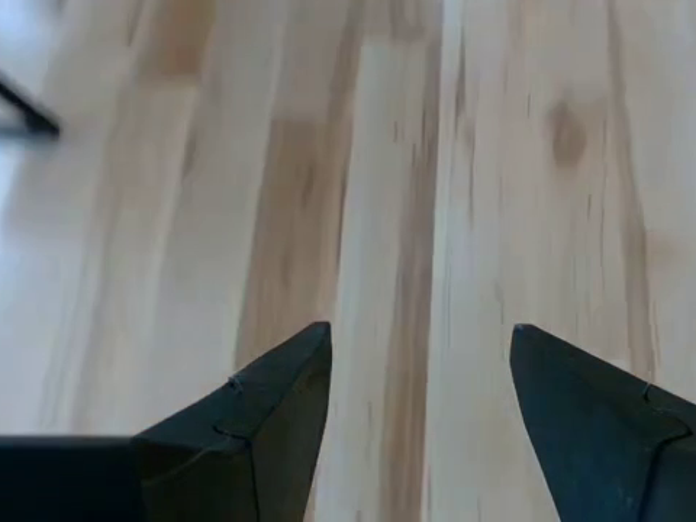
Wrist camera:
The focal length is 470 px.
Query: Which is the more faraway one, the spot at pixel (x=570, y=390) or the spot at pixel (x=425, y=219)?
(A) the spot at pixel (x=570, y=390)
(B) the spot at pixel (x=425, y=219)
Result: B
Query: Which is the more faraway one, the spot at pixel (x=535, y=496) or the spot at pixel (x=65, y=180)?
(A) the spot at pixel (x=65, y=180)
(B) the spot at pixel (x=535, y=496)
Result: A
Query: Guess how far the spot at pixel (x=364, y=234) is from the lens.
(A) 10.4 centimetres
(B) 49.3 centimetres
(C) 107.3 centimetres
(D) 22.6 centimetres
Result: D
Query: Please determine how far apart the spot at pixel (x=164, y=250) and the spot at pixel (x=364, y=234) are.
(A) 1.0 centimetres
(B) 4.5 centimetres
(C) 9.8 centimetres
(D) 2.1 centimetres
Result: C
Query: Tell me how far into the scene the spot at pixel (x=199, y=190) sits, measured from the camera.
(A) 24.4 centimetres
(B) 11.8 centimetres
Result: A
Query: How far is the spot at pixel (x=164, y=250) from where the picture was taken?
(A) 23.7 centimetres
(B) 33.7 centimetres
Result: A
